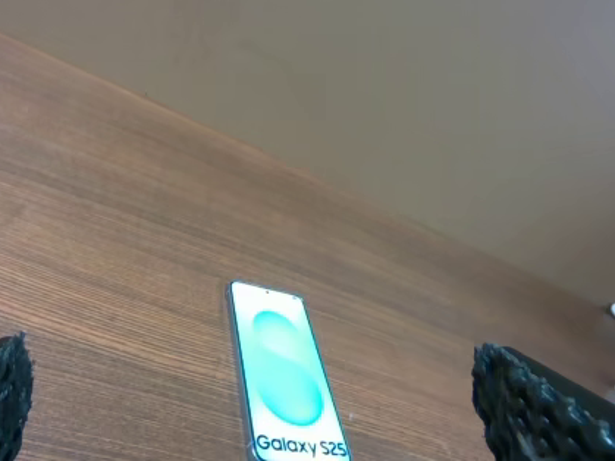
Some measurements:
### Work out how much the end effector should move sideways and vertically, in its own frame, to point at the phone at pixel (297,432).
right: 0.8 in, then down: 7.4 in

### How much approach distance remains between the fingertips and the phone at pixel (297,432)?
5.1 in

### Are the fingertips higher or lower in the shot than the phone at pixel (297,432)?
higher

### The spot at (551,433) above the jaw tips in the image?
no

